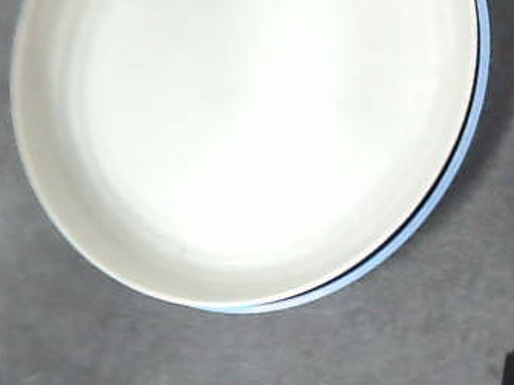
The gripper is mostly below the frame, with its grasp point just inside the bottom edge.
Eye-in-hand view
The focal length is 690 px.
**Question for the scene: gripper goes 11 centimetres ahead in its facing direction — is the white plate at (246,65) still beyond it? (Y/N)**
Y

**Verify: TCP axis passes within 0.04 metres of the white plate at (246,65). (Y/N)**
Y

